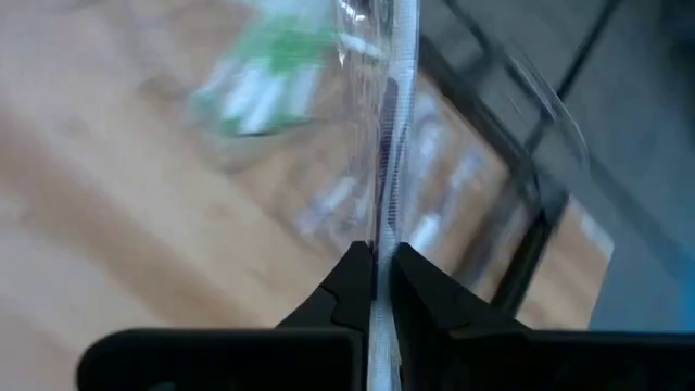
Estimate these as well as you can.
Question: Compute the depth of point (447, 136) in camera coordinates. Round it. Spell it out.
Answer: Fifteen inches

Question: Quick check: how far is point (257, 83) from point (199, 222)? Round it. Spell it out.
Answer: Five inches

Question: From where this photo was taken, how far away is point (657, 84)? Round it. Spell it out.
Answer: Ninety-four inches

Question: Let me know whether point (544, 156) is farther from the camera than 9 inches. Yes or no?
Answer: Yes

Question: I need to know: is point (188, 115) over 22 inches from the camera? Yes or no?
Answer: No

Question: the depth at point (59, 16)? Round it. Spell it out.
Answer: Ten inches

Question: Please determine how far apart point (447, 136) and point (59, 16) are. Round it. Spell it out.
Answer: Fourteen inches

